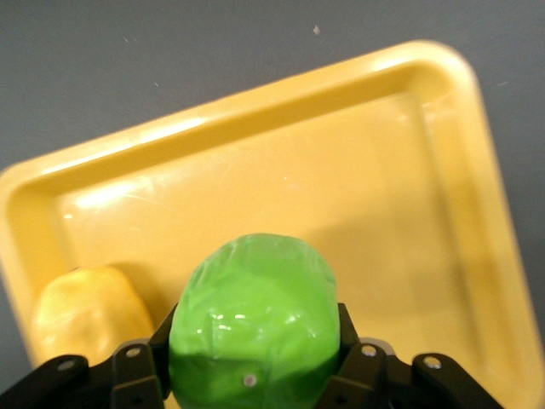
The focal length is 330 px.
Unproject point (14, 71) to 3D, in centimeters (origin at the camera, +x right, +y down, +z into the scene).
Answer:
(-19.3, -10.0, 24.2)

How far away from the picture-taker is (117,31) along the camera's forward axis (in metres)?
0.237

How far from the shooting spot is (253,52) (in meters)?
0.234

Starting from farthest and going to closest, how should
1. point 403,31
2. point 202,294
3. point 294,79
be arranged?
1. point 403,31
2. point 294,79
3. point 202,294

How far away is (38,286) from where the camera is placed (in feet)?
0.716

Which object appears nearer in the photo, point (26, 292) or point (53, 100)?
point (26, 292)

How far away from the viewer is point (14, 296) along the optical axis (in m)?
0.214

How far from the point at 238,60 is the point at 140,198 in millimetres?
124

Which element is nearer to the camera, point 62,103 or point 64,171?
point 64,171

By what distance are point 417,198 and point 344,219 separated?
5.4 cm

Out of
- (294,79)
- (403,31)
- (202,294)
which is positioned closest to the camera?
(202,294)

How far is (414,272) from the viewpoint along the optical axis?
0.784ft

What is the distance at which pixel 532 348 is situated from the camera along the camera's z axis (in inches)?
8.40

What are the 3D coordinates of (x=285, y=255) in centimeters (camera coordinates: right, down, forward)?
(0.5, 2.1, 14.2)

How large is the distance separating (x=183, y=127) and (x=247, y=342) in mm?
144

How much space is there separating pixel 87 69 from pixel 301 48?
0.515 feet

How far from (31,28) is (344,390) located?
12.06 inches

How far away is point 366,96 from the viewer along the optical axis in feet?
0.739

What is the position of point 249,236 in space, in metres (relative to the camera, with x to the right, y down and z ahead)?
(-0.012, 0.014, 0.156)

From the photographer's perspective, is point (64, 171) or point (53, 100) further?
point (53, 100)

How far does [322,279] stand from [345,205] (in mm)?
109

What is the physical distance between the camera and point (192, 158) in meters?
0.239

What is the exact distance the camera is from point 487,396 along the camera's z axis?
89mm
